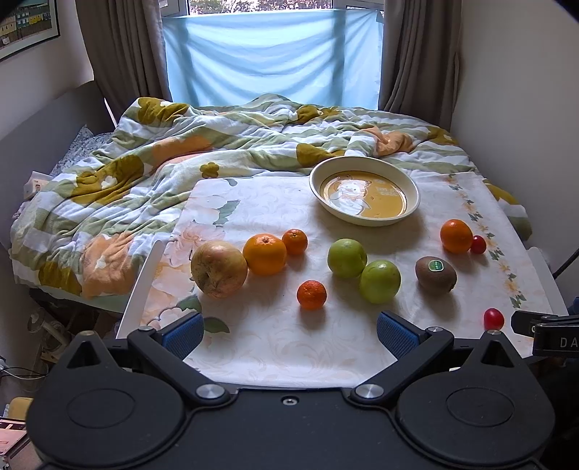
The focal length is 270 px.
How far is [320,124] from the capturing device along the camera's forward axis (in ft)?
3.637

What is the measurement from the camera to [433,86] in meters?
1.166

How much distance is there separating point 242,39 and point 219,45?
5.45 inches

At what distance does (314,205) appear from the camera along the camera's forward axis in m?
0.455

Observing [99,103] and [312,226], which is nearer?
[312,226]

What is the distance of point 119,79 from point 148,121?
1.890 feet

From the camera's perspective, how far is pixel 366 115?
1188 mm

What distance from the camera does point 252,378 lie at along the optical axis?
0.265 metres

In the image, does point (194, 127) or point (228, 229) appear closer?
point (228, 229)

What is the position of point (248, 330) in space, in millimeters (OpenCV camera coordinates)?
(-49, 93, 307)

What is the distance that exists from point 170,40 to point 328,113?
106.8cm

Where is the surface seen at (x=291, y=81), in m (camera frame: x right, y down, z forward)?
(0.009, -1.015, 1.370)

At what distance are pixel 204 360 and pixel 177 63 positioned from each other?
5.561 feet

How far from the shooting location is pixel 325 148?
0.969 metres

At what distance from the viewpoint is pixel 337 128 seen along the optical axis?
1.059m

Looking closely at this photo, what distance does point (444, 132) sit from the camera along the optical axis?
43.38 inches

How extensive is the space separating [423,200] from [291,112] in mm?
909

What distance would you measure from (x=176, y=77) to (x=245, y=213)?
1456 millimetres

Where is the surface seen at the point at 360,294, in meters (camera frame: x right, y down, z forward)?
(0.091, 0.053, 0.336)

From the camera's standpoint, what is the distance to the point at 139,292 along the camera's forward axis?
31.1 cm

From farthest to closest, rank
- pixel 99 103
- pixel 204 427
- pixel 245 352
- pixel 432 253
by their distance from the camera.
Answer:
pixel 99 103, pixel 432 253, pixel 245 352, pixel 204 427

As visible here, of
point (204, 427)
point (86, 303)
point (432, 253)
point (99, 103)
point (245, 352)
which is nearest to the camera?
point (204, 427)

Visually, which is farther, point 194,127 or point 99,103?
point 99,103
